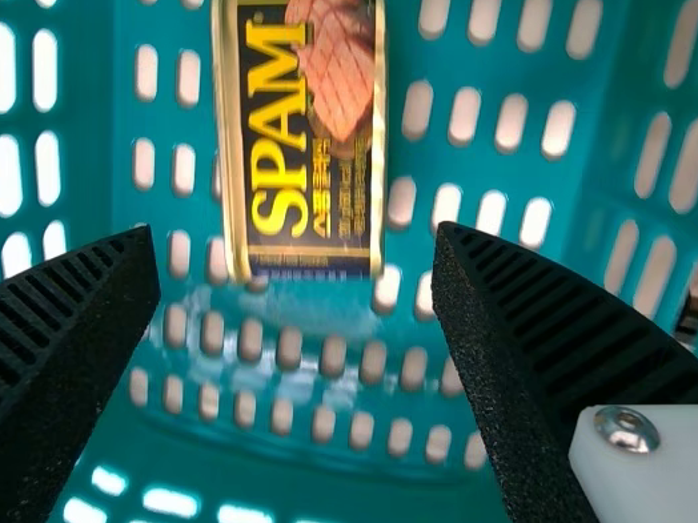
Depth to the surface at (151, 328), please.
0.24 m

Depth reading at the can at (299, 127)?
0.15 m

Depth check: which is nearer the camera, the surface at (173, 100) or the surface at (321, 507)?
The surface at (173, 100)

Find the distance between the surface at (155, 324) and the camera.
0.24 m

Are the camera and the surface at (296, 310) separated by more than 0.6 m? Yes or no?
No

For this image, determine the depth of the surface at (561, 92).
0.19 m

what is distance between the can at (299, 127) and the surface at (321, 507)
0.17 m

